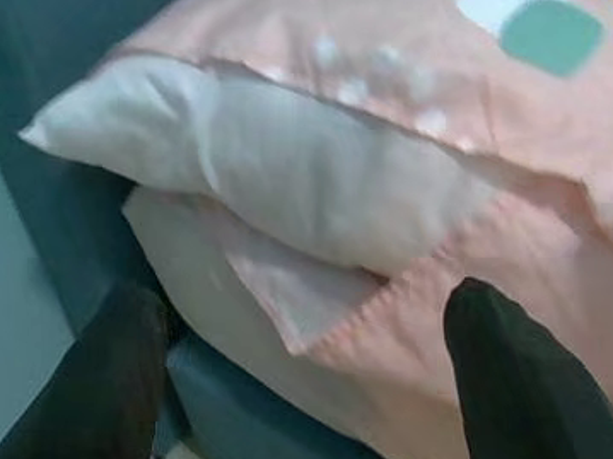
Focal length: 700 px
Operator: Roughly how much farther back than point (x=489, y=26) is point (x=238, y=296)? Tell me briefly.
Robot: Seen from the camera, point (x=238, y=296) lies further off than point (x=489, y=26) by about 6.2 inches.
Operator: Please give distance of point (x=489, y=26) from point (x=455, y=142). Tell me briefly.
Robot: Between point (x=489, y=26) and point (x=455, y=142), the distance is 2.3 inches.
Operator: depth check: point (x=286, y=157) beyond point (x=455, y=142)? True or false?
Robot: true
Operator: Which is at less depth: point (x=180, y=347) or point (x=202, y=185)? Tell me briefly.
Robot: Between point (x=180, y=347) and point (x=202, y=185), the lens is nearest to point (x=202, y=185).
